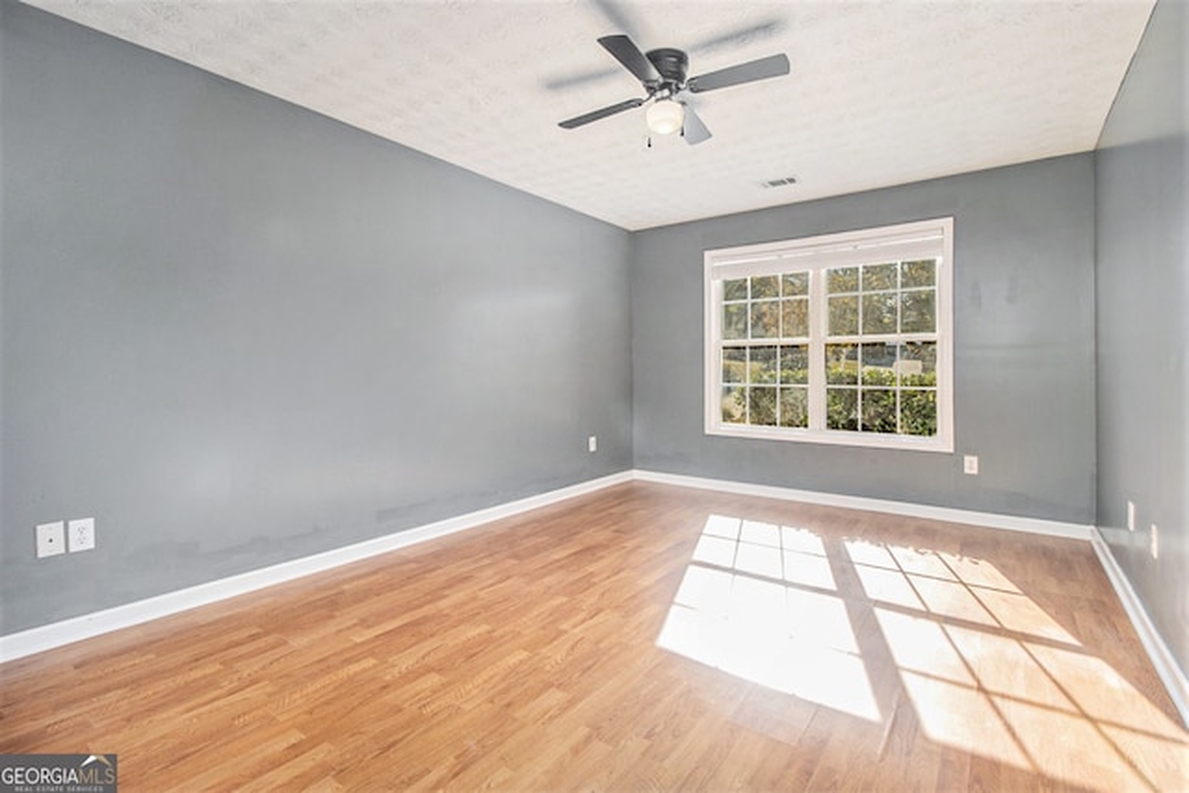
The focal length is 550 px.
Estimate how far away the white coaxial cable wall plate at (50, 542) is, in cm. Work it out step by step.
Opposite edges: (50, 522), (50, 556)
Actual span ≈ 14.1 cm
Apparent span = 556 - 522 = 34 px
Distance = focal length * actual span / apparent span = 550 * 14.1 / 34 = 228.1 cm
